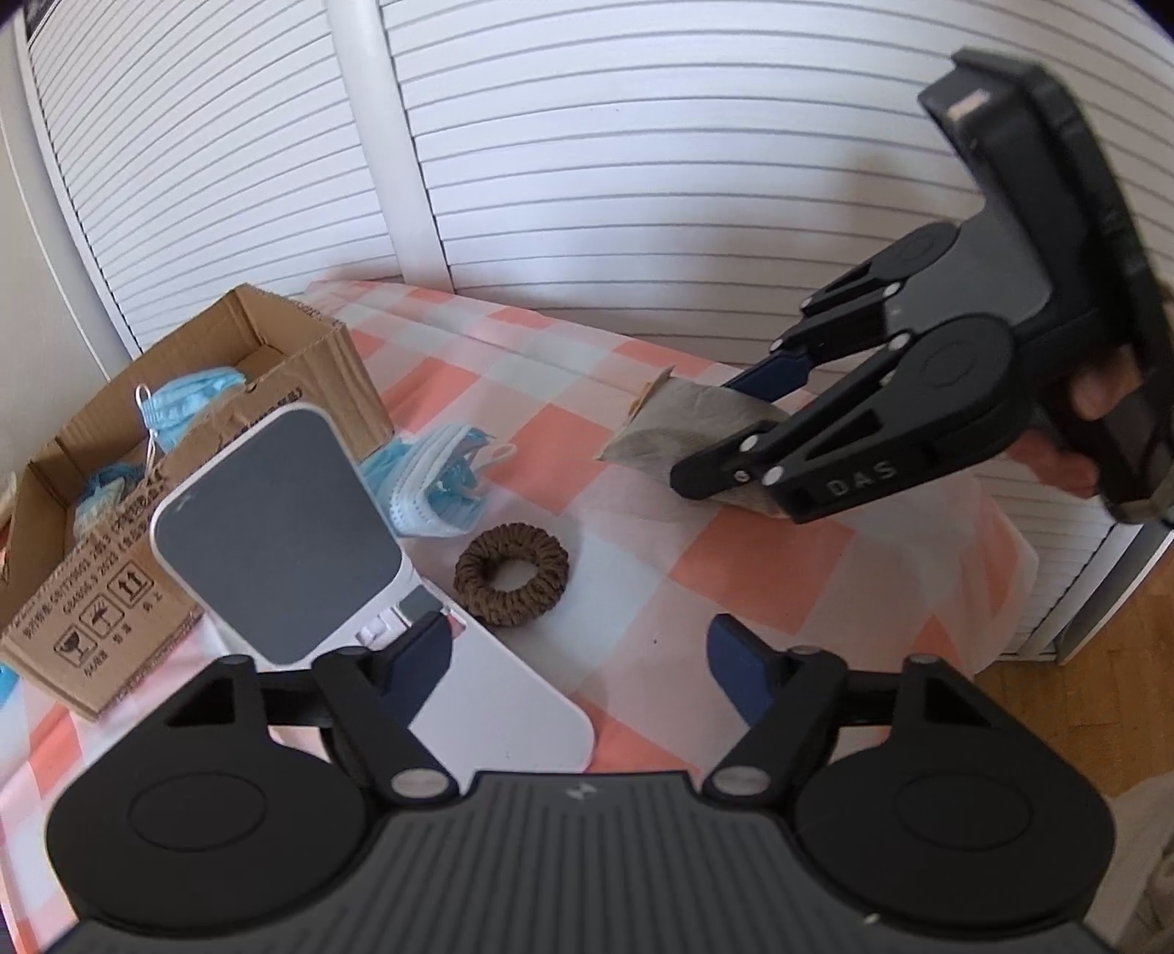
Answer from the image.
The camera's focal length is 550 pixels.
Q: will need to grip the brown scrunchie, how wide is it
Use metres. No need to be exact. Digits only.
A: 0.04
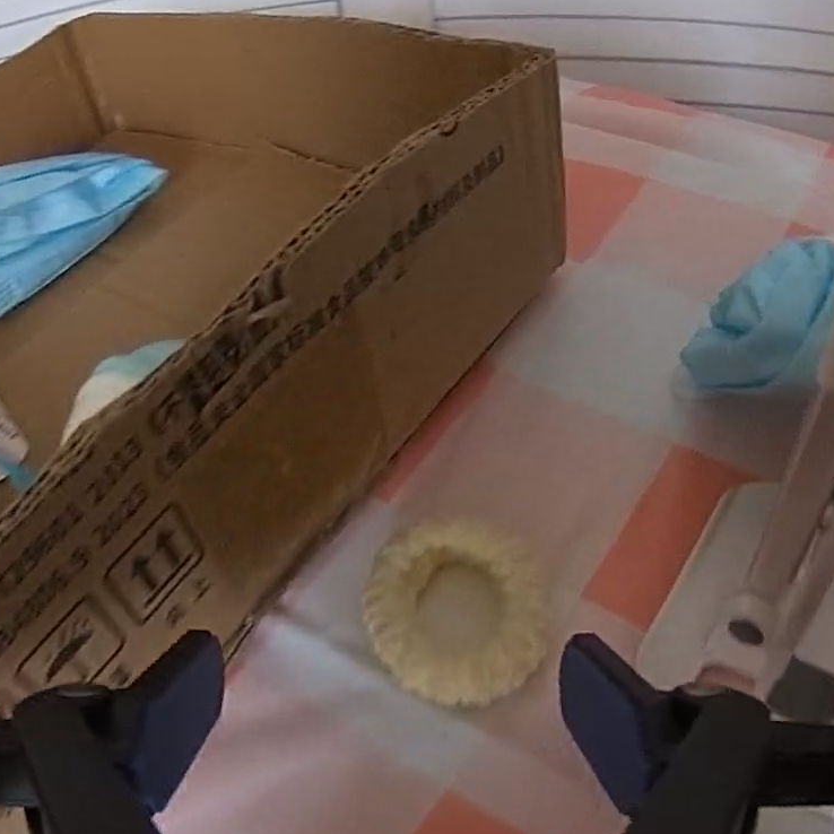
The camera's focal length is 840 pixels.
Q: will need to grip the cream scrunchie, how wide is it
Use metres. No need to be exact. Digits only.
A: 0.04
